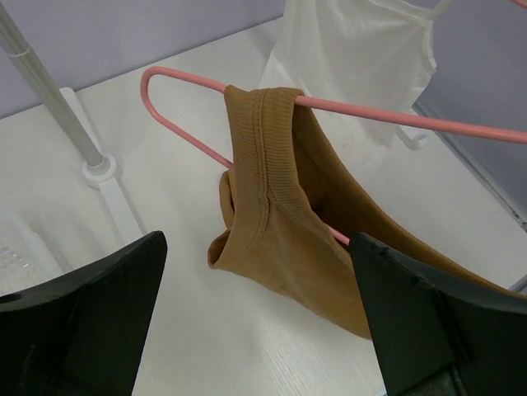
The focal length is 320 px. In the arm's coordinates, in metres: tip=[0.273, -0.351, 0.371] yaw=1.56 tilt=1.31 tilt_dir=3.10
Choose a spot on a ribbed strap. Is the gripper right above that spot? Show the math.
Ribbed strap: pixel (268, 140)
Where the gripper would land: (240, 317)
Offset right in the image ≈ 0.002 m
Offset up in the image ≈ 0.052 m
Image right, in the arm's axes = (cos(yaw), sin(yaw)) = (cos(1.56), sin(1.56)) = (0.011, 1.000)
Image up, in the arm's axes = (-sin(yaw), cos(yaw)) = (-1.000, 0.011)
Move = offset right × image right + offset up × image up = 0.002 × (0.011, 1.000) + 0.052 × (-1.000, 0.011) = (-0.052, 0.003) m
Goal = tip + move = (0.273, -0.351) + (-0.052, 0.003) = (0.221, -0.348) m
Distance to move = √((-0.052)² + 0.003²) = 0.052 m
Lined up (within 0.02 m)? 0.052 ≥ 0.02, so no
